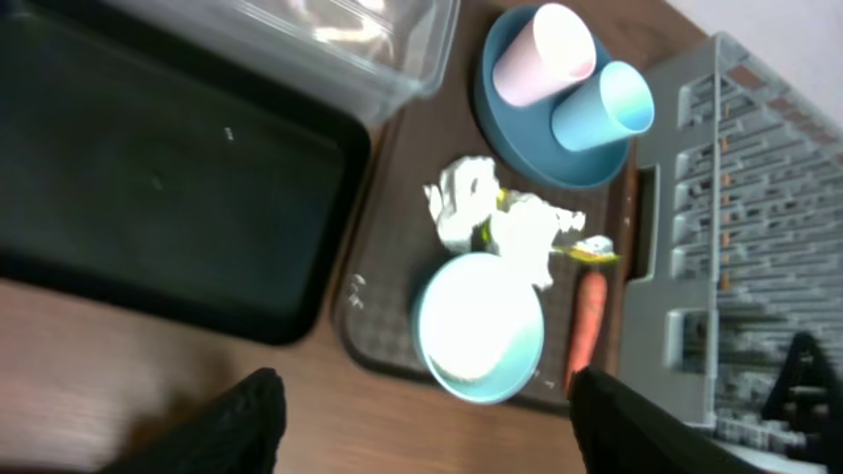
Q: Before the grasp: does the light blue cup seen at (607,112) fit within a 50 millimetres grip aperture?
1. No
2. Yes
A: 1.
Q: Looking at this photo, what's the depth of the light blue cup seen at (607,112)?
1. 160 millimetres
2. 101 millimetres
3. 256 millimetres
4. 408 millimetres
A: 4.
